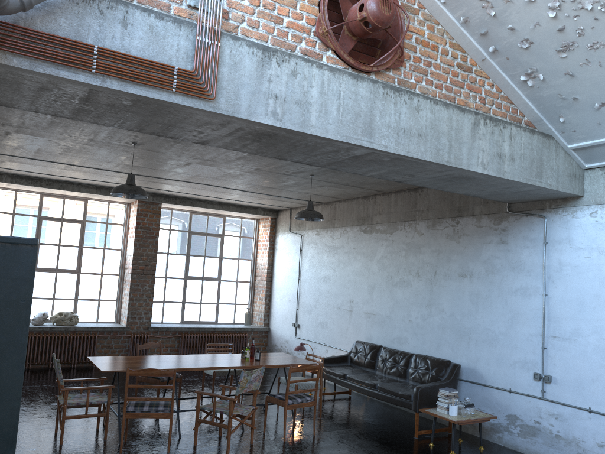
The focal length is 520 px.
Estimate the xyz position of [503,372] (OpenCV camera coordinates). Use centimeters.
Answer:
(286, 206, 745)

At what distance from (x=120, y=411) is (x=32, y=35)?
6078 mm

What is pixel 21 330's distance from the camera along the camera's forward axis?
2904 mm

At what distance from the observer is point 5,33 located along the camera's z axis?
11.1ft

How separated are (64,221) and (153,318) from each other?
309cm

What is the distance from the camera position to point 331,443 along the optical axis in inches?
275

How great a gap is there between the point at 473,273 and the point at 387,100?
4.02m

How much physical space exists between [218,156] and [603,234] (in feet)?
17.3

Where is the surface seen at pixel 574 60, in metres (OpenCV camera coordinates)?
(2.77, -1.69, 5.33)

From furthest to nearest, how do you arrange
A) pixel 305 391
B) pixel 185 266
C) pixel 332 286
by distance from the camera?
pixel 185 266 > pixel 332 286 > pixel 305 391

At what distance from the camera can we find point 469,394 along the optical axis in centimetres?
793

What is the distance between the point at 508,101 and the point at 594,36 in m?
1.29

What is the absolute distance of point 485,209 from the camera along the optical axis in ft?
26.3

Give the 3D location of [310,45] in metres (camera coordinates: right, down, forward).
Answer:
(0.07, -1.65, 4.77)

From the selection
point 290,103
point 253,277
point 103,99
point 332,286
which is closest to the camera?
point 103,99

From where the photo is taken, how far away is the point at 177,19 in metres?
4.02

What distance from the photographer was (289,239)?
1314cm

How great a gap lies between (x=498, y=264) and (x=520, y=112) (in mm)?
2407

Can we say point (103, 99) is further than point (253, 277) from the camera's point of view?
No

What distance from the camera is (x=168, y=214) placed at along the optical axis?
1316 centimetres

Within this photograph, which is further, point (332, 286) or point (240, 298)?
point (240, 298)

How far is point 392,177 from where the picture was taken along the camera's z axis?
20.6 ft

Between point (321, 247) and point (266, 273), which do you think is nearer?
point (321, 247)
